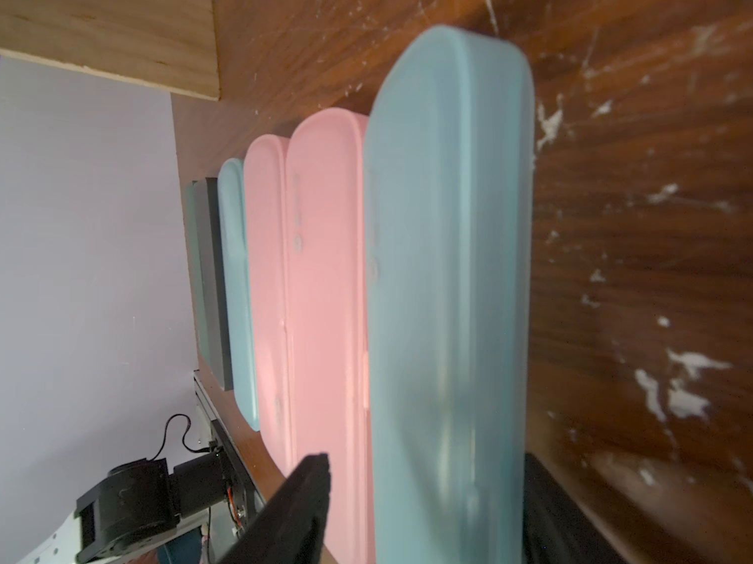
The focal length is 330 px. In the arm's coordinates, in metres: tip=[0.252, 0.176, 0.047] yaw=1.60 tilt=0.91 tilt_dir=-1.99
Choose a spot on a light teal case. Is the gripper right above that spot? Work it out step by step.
Light teal case: at (449, 138)
Going straight down, the gripper lands at: (423, 464)
Gap right in the image ≈ 0.007 m
Gap up in the image ≈ 0.087 m
Image right, in the arm's axes = (cos(yaw), sin(yaw)) = (cos(1.60), sin(1.60)) = (-0.029, 1.000)
Image up, in the arm's axes = (-sin(yaw), cos(yaw)) = (-1.000, -0.029)
Move = gap right · image right + gap up · image up = 0.007 · (-0.029, 1.000) + 0.087 · (-1.000, -0.029) = (-0.087, 0.004) m
Goal = tip + move = (0.252, 0.176) + (-0.087, 0.004) = (0.165, 0.180) m
Distance to move = √((-0.087)² + 0.004²) = 0.087 m
Lined up (within 0.02 m)? 0.087 ≥ 0.02, so no
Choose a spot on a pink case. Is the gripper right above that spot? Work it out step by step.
Pink case: at (263, 167)
Going straight down, the gripper lands at: (423, 464)
Gap right in the image ≈ -0.160 m
Gap up in the image ≈ 0.107 m
Image right, in the arm's axes = (cos(yaw), sin(yaw)) = (cos(1.60), sin(1.60)) = (-0.029, 1.000)
Image up, in the arm's axes = (-sin(yaw), cos(yaw)) = (-1.000, -0.029)
Move = gap right · image right + gap up · image up = -0.160 · (-0.029, 1.000) + 0.107 · (-1.000, -0.029) = (-0.102, -0.163) m
Goal = tip + move = (0.252, 0.176) + (-0.102, -0.163) = (0.150, 0.013) m
Distance to move = √((-0.102)² + (-0.163)²) = 0.192 m
Lined up (within 0.02 m)? 0.192 ≥ 0.02, so no
